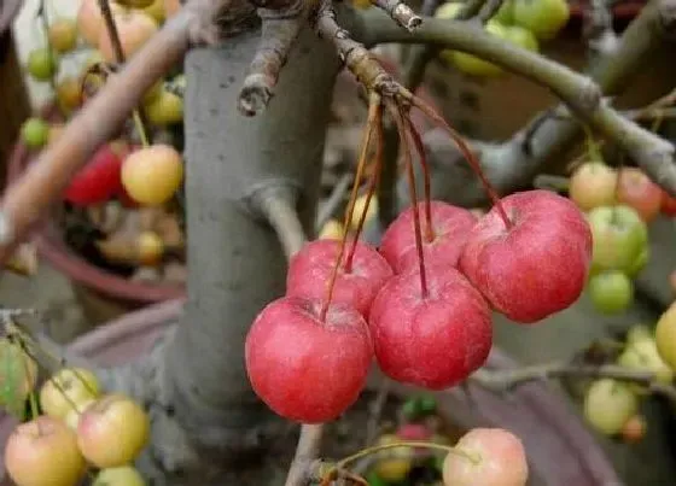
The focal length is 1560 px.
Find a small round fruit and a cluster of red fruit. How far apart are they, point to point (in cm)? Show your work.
Small round fruit: pixel (308, 358), depth ~ 30.5 cm
Cluster of red fruit: pixel (413, 302), depth ~ 31.3 cm
Difference in the image plane ~ 2.3 cm
Depth difference = 31.3 - 30.5 = 0.8 cm
Total distance = sqrt(difference in the image plane**2 + depth difference**2) = sqrt(2.3**2 + 0.8**2) = 2.4 cm
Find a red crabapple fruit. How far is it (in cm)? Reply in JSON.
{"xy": [530, 256], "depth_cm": 31.6}
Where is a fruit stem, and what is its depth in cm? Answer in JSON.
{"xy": [353, 198], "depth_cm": 31.2}
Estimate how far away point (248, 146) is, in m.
0.402
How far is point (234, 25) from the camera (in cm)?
36.8
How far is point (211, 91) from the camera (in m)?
0.398
